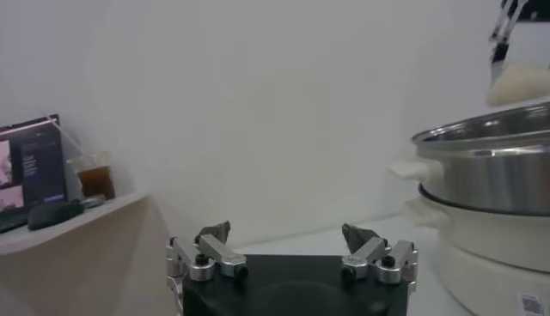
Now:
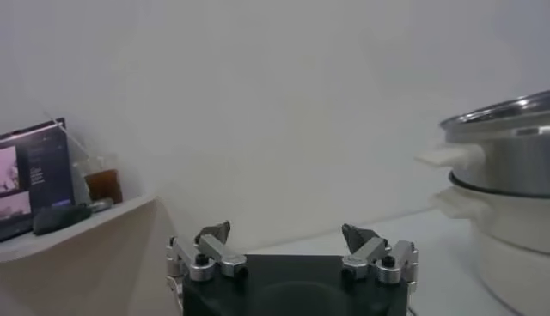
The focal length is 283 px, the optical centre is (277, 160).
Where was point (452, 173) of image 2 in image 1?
[421, 184]
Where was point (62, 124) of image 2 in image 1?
[56, 120]
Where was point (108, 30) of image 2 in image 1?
[104, 30]
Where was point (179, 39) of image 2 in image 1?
[173, 41]
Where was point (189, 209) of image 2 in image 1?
[180, 206]
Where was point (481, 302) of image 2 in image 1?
[442, 302]
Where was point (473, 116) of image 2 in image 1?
[442, 130]
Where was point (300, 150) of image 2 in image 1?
[288, 154]
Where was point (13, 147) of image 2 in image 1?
[7, 141]
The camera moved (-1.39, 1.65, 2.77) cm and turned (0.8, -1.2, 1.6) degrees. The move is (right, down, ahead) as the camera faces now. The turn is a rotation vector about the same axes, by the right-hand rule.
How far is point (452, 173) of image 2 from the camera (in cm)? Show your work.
In image 1: (421, 184)
Lens distortion: small
Without the rotation = (421, 184) rotated by (-0.8, 1.2, -1.6) degrees = (429, 184)
Parallax in x = 429 − 452 = -23 px
Pixels from centre = 429 − 277 = 152 px
Depth = (focal length × move right − pixels from centre × move ahead) / parallax = (283 × (-1.39) − 152 × 2.77) / (-23) = (-393.37 − 421.04) / (-23) = -814.41 / (-23) = 35.4 cm
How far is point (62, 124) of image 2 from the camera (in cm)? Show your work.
In image 1: (56, 120)
Lens distortion: small
Without the rotation = (56, 120) rotated by (-0.8, 1.2, -1.6) degrees = (65, 131)
Parallax in y = 131 − 124 = 7 px, too small to triangulate
Estimated depth ≈ 72.7 cm
